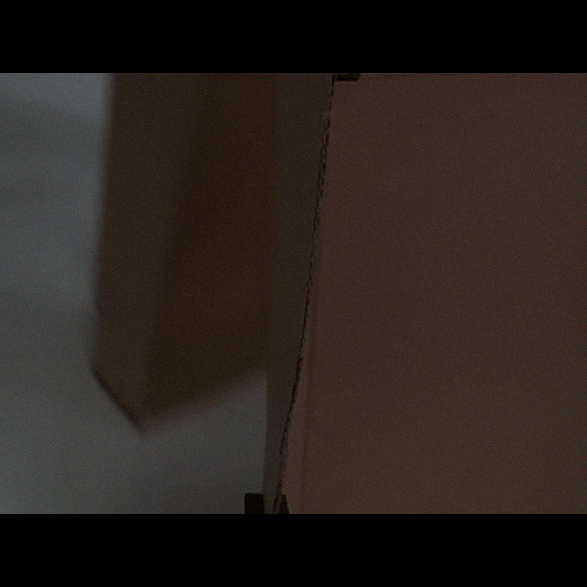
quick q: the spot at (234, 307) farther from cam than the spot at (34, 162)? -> no
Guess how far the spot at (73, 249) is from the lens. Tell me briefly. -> About 444 mm.
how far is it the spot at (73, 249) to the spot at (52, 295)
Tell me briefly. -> About 53 mm.
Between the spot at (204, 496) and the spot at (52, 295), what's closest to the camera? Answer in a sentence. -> Pretty sure it's the spot at (204, 496).
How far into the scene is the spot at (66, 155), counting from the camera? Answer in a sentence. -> I'd estimate 533 mm.
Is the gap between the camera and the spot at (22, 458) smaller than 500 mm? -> yes
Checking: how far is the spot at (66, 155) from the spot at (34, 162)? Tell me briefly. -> Best guess: 31 mm.
